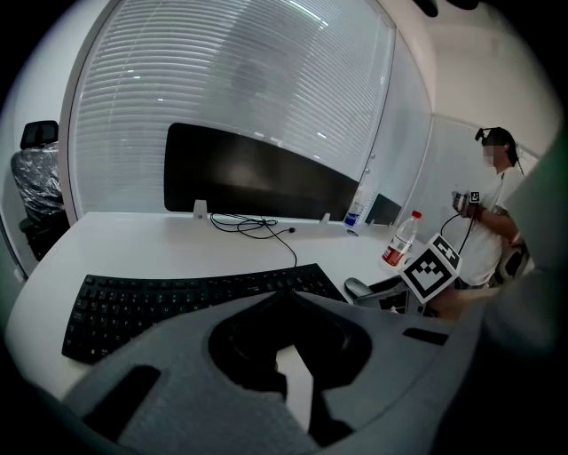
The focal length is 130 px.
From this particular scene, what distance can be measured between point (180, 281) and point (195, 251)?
102mm

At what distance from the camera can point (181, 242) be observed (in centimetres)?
25.5

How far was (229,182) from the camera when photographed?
35.9 cm

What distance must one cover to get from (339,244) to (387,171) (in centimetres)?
76.5

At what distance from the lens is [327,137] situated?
1.552ft

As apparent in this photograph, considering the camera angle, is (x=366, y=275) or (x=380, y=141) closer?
(x=366, y=275)

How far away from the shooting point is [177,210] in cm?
32.1

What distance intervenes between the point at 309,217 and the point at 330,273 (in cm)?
31.3

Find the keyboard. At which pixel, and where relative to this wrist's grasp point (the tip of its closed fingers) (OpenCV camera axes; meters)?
(177,302), offset (-0.145, 0.044, 0.022)

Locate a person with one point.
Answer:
[497,213]

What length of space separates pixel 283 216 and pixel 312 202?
5.60 inches

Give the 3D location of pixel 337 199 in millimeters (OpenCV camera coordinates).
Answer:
(257, -134, 618)

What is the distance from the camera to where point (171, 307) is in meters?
0.122

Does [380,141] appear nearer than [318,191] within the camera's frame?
No

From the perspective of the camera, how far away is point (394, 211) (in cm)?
114.4

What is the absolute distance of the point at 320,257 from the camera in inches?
14.66

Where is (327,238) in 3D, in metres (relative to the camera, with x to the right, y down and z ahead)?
(0.164, 0.045, 0.504)

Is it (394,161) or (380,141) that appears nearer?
(380,141)

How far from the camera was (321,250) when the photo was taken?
16.16 inches
